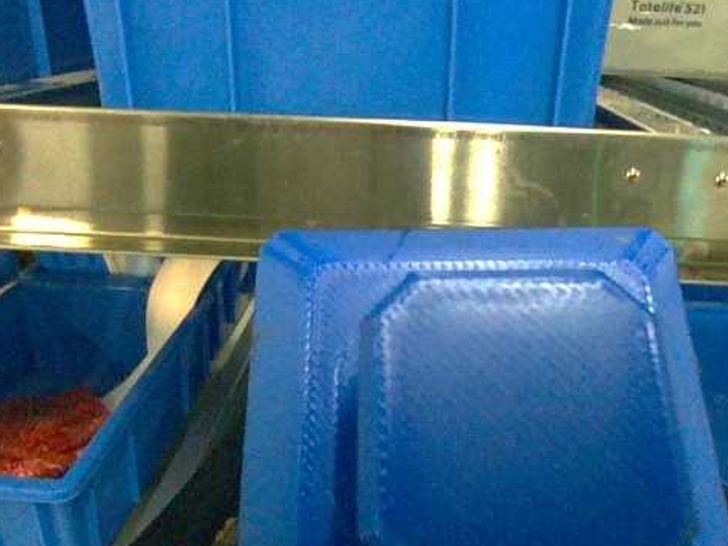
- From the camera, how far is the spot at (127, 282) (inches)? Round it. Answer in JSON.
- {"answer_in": 43}
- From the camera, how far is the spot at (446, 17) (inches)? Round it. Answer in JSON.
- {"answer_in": 14}
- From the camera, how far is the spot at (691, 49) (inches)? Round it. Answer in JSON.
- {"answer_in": 38}
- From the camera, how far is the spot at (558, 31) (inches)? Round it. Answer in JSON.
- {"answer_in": 14}
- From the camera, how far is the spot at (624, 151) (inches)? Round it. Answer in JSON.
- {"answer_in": 14}
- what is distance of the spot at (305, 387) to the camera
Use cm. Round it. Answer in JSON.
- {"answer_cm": 6}
